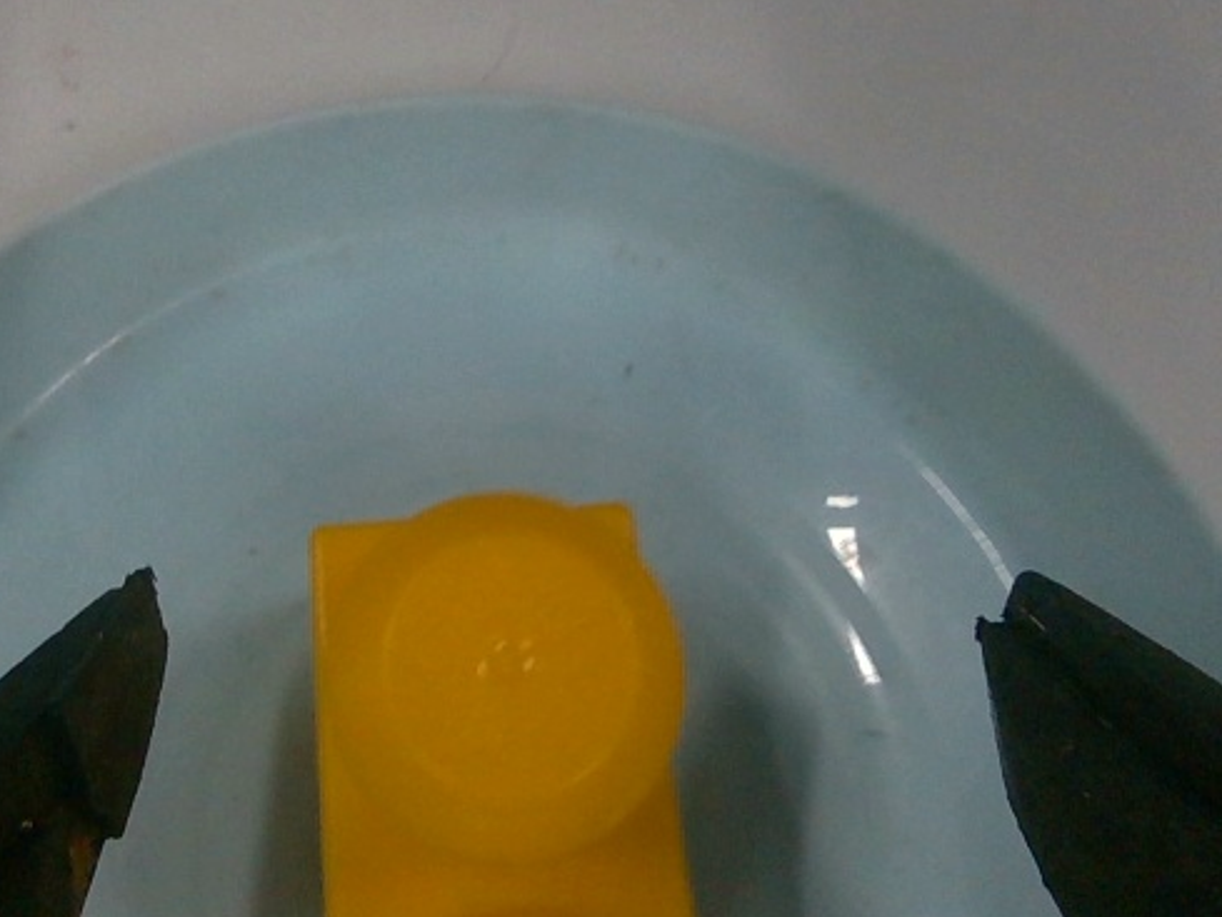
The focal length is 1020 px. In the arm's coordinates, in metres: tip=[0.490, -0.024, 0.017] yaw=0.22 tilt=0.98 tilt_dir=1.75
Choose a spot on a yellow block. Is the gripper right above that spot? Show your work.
Yellow block: pixel (501, 740)
Spot straight below the gripper: (572, 633)
Gap right in the picture ≈ -0.009 m
Gap up in the picture ≈ -0.012 m
Picture right, in the arm's axes = (cos(yaw), sin(yaw)) = (cos(0.22), sin(0.22)) = (0.976, 0.218)
Picture up, in the arm's axes = (-sin(yaw), cos(yaw)) = (-0.218, 0.976)
Move = gap right × picture right + gap up × picture up = -0.009 × (0.976, 0.218) + (-0.012) × (-0.218, 0.976) = (-0.006, -0.014) m
Goal = tip + move = (0.490, -0.024) + (-0.006, -0.014) = (0.484, -0.038) m
Distance to move = √((-0.006)² + (-0.014)²) = 0.015 m
Lined up (within 0.02 m)? 0.015 < 0.02, so yes
